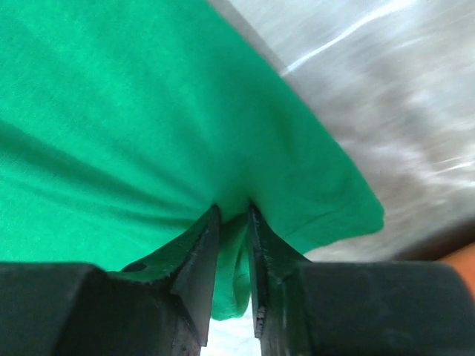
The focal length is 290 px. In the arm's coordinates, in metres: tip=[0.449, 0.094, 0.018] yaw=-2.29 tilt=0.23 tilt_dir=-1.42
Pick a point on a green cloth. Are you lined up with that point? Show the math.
Green cloth: pixel (144, 116)
Spot straight below the gripper: (232, 206)
Error right in the picture ≈ -0.033 m
Error up in the picture ≈ 0.055 m
Picture right, in the arm's axes = (cos(yaw), sin(yaw)) = (cos(-2.29), sin(-2.29)) = (-0.659, -0.752)
Picture up, in the arm's axes = (-sin(yaw), cos(yaw)) = (0.752, -0.659)
Move = error right × picture right + error up × picture up = -0.033 × (-0.659, -0.752) + 0.055 × (0.752, -0.659) = (0.063, -0.011) m
Goal = tip + move = (0.449, 0.094) + (0.063, -0.011) = (0.512, 0.083) m
Length of the move = √(0.063² + (-0.011)²) = 0.064 m
Lined up (within 0.02 m)? 0.064 ≥ 0.02, so no
